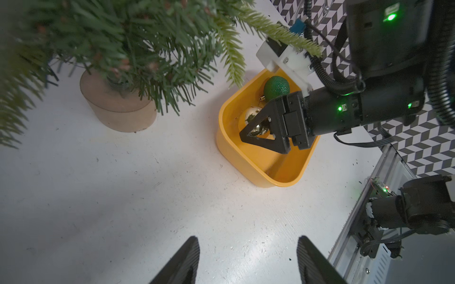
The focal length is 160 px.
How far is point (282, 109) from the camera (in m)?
0.192
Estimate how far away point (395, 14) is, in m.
0.119
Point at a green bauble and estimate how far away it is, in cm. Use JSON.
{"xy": [277, 88], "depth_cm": 33.9}
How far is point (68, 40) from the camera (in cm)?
6.3
